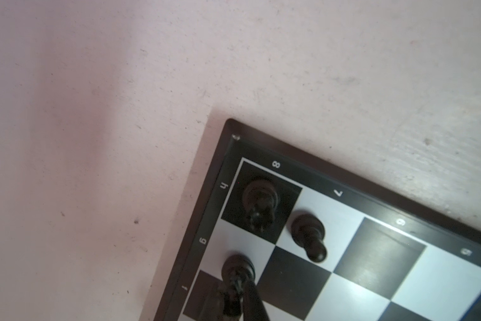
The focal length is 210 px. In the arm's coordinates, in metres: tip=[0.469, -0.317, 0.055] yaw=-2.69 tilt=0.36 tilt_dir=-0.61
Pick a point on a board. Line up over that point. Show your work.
Board: at (418, 293)
Going straight down, the gripper lands at: (231, 283)
Error right in the image ≈ 0.091 m
Error up in the image ≈ -0.007 m
Image right, in the arm's axes = (cos(yaw), sin(yaw)) = (cos(-2.69), sin(-2.69)) = (-0.900, -0.436)
Image up, in the arm's axes = (-sin(yaw), cos(yaw)) = (0.436, -0.900)
Move = error right * image right + error up * image up = 0.091 * (-0.900, -0.436) + (-0.007) * (0.436, -0.900) = (-0.085, -0.033) m
New position = tip + move = (0.469, -0.317) + (-0.085, -0.033) = (0.384, -0.350) m
Distance to move = sqrt((-0.085)^2 + (-0.033)^2) = 0.091 m
Already lined up (within 0.02 m)? 0.091 >= 0.02, so no
